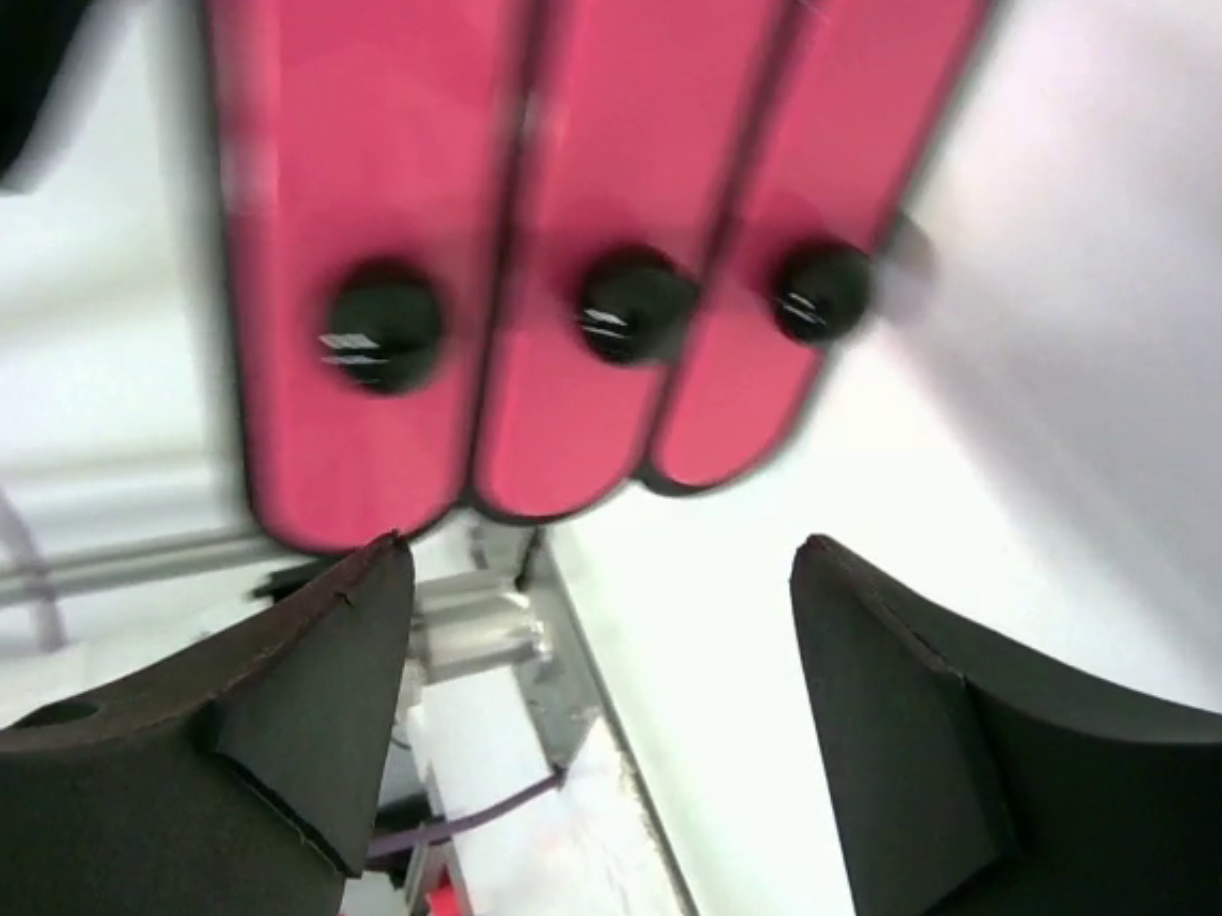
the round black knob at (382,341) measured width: 2.4 centimeters.
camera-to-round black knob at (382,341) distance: 17.3 centimeters.
